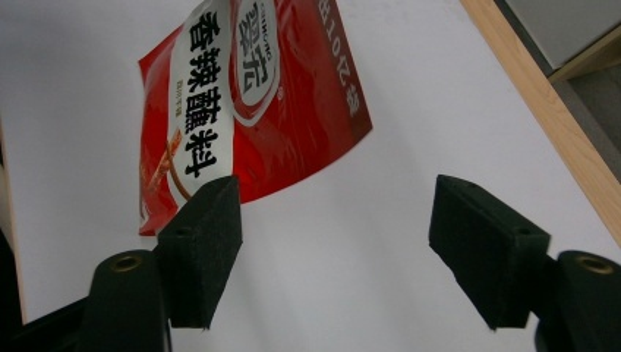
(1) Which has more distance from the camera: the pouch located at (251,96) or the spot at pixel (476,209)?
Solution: the pouch located at (251,96)
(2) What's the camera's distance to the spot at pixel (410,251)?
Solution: around 10.8 inches
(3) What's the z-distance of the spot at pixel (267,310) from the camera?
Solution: around 9.3 inches
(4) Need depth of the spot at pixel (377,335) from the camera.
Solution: around 9.6 inches
